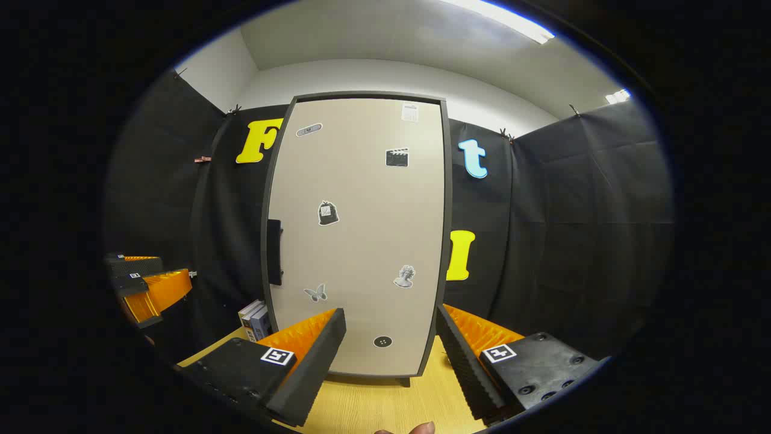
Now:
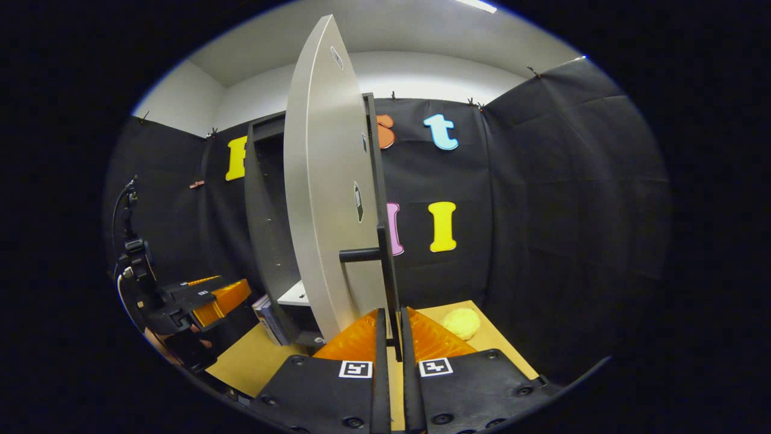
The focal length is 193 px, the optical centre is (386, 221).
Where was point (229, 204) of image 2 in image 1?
[231, 188]
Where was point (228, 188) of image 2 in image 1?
[235, 171]
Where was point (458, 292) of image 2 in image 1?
hidden
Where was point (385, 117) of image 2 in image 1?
hidden
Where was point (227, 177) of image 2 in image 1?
[238, 159]
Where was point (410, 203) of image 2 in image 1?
hidden
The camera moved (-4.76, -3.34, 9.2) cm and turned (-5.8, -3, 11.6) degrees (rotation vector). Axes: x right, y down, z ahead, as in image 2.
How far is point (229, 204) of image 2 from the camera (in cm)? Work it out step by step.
In image 1: (231, 188)
Lens distortion: too large to triangulate
Depth ≈ 68.5 cm
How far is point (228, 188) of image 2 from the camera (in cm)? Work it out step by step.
In image 1: (235, 171)
Lens distortion: too large to triangulate
Depth ≈ 68.0 cm
